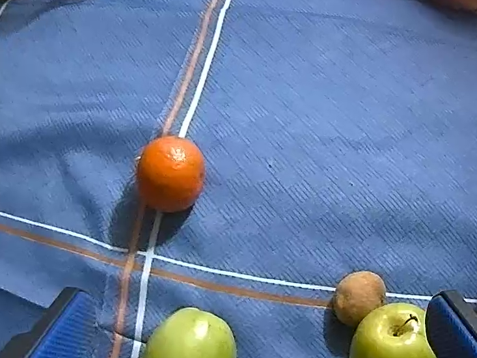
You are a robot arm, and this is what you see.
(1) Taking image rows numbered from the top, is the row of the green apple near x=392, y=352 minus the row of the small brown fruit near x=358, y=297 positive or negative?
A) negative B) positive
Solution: B
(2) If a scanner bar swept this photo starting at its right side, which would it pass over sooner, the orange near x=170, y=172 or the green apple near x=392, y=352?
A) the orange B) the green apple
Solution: B
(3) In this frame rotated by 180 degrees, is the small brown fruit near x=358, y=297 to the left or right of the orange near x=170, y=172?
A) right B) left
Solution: B
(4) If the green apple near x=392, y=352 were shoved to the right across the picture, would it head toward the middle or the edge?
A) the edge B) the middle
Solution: A
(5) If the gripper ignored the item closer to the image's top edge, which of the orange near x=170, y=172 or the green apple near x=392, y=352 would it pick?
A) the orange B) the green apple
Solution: B
